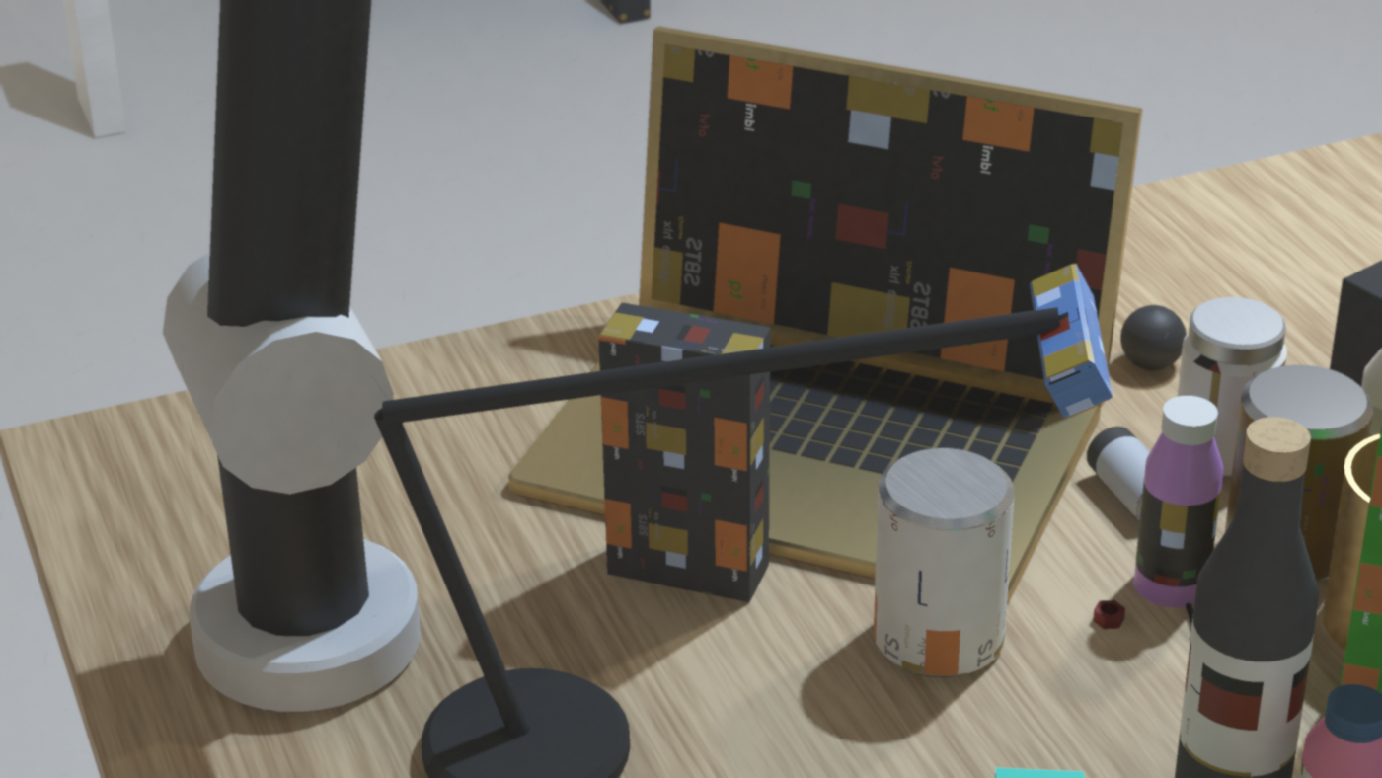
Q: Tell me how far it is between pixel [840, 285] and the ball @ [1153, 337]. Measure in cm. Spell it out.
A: Twenty centimetres.
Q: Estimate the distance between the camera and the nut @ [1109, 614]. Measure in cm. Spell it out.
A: One hundred fifty-three centimetres.
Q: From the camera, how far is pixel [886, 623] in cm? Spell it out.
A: One hundred forty-nine centimetres.
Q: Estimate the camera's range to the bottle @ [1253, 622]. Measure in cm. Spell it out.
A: One hundred thirty-one centimetres.
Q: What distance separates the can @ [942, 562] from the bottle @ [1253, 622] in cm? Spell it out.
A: Nineteen centimetres.
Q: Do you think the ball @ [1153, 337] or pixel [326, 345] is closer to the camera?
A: Pixel [326, 345].
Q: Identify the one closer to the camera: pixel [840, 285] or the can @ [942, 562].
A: The can @ [942, 562].
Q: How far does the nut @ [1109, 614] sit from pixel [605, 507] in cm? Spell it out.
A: Twenty-nine centimetres.
